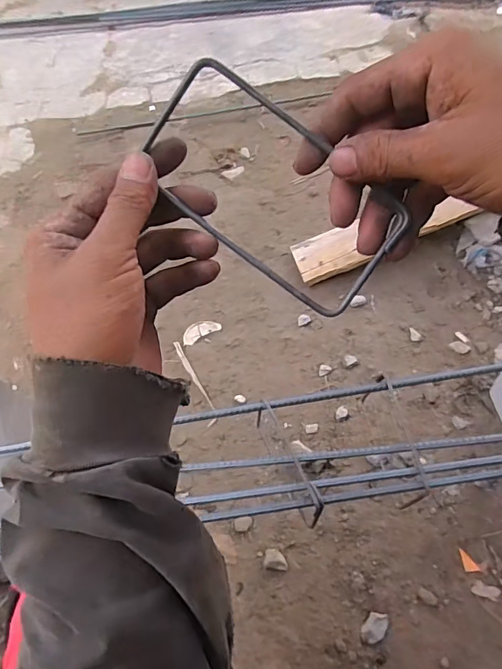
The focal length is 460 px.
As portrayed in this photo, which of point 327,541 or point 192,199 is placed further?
point 327,541

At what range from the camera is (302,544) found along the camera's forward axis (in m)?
0.659

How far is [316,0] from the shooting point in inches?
63.58

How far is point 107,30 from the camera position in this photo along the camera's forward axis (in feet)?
5.189

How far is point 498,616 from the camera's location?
0.590 metres

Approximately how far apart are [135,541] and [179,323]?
2.262 ft

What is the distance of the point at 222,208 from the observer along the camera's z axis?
1.071 metres

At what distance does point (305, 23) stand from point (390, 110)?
1.618m

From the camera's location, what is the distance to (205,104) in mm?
1308

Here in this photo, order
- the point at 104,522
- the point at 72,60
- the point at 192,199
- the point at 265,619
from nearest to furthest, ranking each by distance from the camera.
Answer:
the point at 104,522, the point at 192,199, the point at 265,619, the point at 72,60

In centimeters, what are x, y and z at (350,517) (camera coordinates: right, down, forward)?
(14.4, 26.5, 67.0)

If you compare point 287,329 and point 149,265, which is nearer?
point 149,265

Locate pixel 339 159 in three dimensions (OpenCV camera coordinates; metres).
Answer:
(0.045, -0.089, 0.236)

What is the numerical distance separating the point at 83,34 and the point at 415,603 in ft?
6.087

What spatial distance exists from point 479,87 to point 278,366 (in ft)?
2.136

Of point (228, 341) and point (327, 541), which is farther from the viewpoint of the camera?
point (228, 341)

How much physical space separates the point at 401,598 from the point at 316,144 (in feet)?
1.972

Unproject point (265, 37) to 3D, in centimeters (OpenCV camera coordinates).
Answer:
(4.9, -97.6, 152.0)

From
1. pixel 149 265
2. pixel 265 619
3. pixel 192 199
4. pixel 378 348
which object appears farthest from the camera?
pixel 378 348

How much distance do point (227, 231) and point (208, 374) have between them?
37.1cm

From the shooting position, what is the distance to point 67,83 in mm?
1411

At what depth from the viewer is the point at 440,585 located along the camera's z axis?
0.614 meters

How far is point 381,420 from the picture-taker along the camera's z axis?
0.750m
